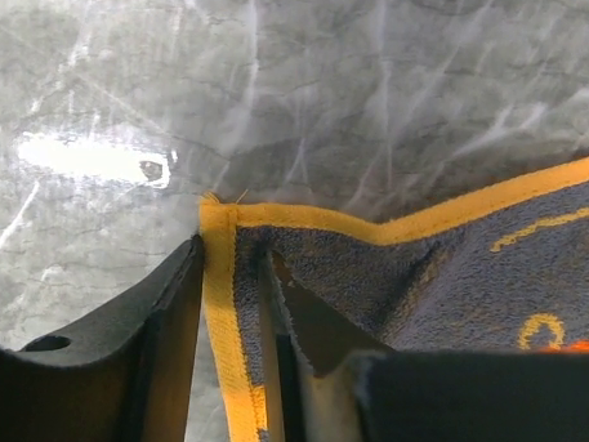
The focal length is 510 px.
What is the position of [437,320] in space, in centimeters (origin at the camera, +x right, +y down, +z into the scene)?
(4.4, 3.1, 16.4)

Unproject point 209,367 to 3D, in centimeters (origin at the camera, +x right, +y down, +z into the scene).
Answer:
(-2.9, 5.0, 17.2)

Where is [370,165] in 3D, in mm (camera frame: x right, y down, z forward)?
(21, -16, 143)

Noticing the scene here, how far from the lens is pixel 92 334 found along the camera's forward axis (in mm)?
78

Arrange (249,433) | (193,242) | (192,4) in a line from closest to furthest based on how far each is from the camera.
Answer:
(192,4) < (193,242) < (249,433)

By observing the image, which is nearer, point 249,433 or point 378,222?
point 378,222

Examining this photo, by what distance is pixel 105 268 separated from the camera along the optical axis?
0.500 feet

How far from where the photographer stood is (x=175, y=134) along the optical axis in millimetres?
135

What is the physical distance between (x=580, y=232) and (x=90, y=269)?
5.76 inches

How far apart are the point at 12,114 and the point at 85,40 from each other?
30 mm

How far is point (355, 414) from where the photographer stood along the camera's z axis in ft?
0.13

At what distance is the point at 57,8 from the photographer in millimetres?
118

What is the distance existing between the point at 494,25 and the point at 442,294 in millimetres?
78

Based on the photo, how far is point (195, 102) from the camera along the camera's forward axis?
0.431 ft

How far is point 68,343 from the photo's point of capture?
0.07 metres

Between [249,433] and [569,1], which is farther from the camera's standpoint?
[249,433]

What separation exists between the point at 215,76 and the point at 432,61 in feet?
0.18

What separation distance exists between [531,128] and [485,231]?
1.23 inches

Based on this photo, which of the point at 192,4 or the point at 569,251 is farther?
the point at 569,251

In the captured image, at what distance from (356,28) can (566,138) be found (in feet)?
0.22

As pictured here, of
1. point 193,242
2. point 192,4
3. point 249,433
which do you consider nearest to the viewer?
point 192,4

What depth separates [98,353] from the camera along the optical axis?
0.220 feet

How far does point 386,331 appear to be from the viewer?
0.16 meters
